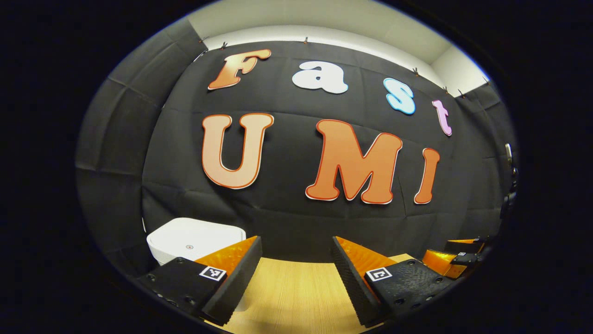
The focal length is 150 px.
Relative to the camera, pixel column 235, row 92 sits at a depth of 56 cm.
From pixel column 393, row 97 to pixel column 256, row 167 it is 73 cm.
From where the picture was taken, pixel column 299, row 216 is about 54 cm away.
Pixel column 284, row 234 has a depth from the camera of 56 cm.
Pixel column 186, row 114 is at a depth of 54 cm.
From the lens, pixel column 393, row 97 is about 52 cm away.
